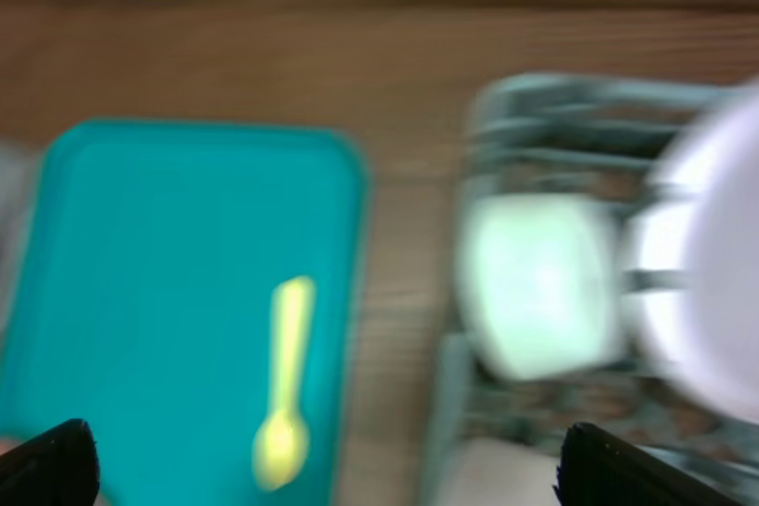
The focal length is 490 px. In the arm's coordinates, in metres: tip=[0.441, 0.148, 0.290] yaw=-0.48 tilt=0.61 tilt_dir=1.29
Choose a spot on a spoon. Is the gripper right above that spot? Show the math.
Spoon: pixel (282, 434)
Spot straight below the gripper: (379, 376)
Gap right in the image ≈ -0.075 m
Gap up in the image ≈ -0.044 m
Image right, in the arm's axes = (cos(yaw), sin(yaw)) = (cos(-0.48), sin(-0.48)) = (0.887, -0.462)
Image up, in the arm's axes = (-sin(yaw), cos(yaw)) = (0.462, 0.887)
Move = gap right × image right + gap up × image up = -0.075 × (0.887, -0.462) + (-0.044) × (0.462, 0.887) = (-0.087, -0.004) m
Goal = tip + move = (0.441, 0.148) + (-0.087, -0.004) = (0.354, 0.144) m
Distance to move = √((-0.087)² + (-0.004)²) = 0.087 m
Lined up (within 0.02 m)? 0.087 ≥ 0.02, so no
